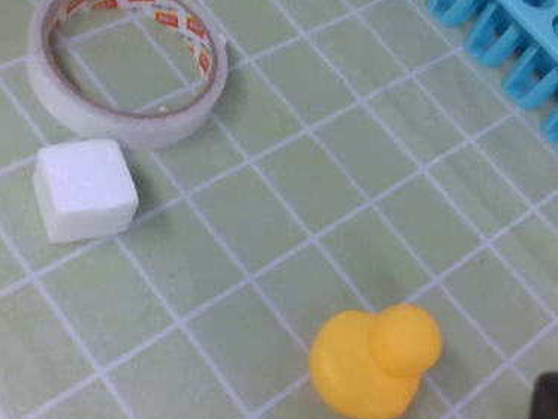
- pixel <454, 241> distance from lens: 45 cm
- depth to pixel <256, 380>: 38 cm
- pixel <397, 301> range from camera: 42 cm
